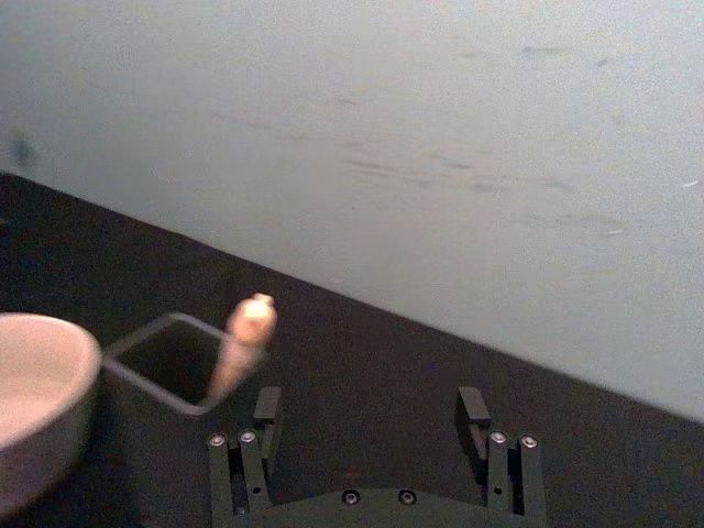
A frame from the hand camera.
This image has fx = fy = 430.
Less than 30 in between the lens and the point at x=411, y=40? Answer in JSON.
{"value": true}
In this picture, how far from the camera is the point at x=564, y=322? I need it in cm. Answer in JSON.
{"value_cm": 42.8}
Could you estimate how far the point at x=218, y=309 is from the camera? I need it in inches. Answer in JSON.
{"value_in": 18.6}
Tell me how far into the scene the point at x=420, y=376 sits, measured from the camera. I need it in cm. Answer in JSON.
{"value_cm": 41.1}
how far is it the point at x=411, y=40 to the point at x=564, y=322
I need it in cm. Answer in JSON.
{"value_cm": 30.9}
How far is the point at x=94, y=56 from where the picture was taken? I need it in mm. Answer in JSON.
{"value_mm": 581}
